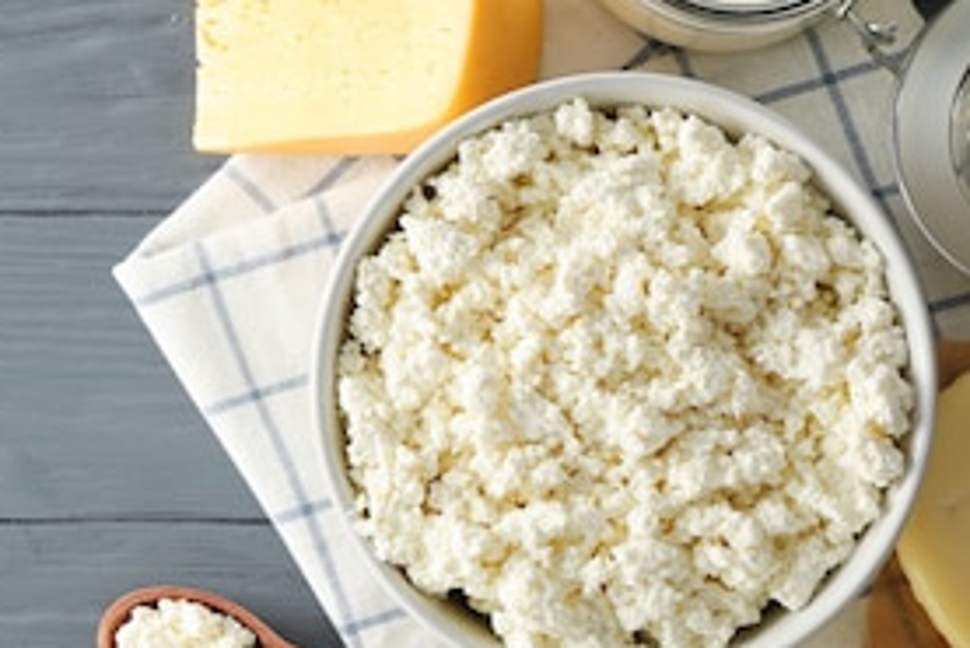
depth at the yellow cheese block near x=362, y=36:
99.1cm
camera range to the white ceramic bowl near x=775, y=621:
92.1cm
